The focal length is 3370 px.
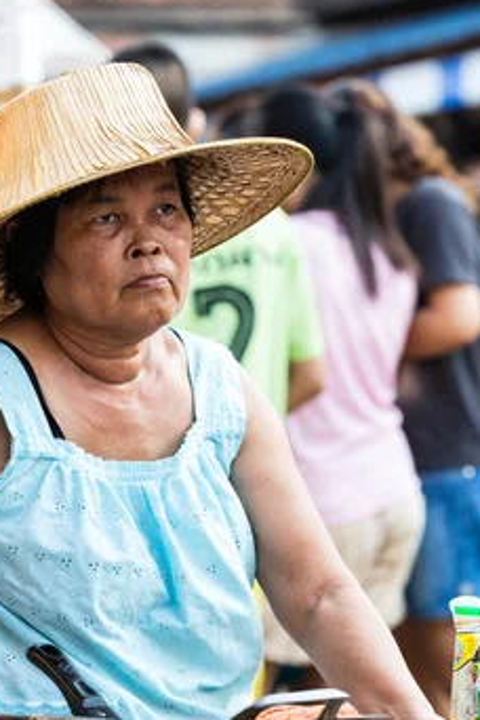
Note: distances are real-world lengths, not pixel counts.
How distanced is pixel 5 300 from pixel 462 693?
1.01m

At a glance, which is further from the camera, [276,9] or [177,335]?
[276,9]

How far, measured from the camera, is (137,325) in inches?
202

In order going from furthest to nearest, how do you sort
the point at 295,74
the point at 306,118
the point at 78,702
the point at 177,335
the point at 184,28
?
the point at 184,28
the point at 295,74
the point at 306,118
the point at 177,335
the point at 78,702

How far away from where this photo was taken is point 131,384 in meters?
5.29

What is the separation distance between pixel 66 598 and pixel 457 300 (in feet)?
16.4

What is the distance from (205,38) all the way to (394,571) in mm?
28676

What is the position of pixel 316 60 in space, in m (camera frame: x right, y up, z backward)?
(0.52, 2.02, -22.70)

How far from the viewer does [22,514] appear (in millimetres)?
4925

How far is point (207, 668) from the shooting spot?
16.6 feet

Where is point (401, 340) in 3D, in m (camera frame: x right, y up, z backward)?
(0.46, 0.06, -9.64)

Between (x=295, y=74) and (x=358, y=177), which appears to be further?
(x=295, y=74)

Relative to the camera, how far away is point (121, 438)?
5.14 metres

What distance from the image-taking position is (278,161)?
568cm

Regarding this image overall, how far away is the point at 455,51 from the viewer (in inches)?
802

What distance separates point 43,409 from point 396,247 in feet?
15.2

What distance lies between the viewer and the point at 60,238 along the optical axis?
17.0 feet

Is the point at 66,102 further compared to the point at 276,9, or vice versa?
the point at 276,9

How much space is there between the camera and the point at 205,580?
16.5ft

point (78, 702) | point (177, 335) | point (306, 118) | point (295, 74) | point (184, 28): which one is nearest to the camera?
point (78, 702)

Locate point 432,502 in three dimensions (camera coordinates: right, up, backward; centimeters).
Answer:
(58, -42, -1010)

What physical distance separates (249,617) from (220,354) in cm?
59

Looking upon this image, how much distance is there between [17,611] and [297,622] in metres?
0.56
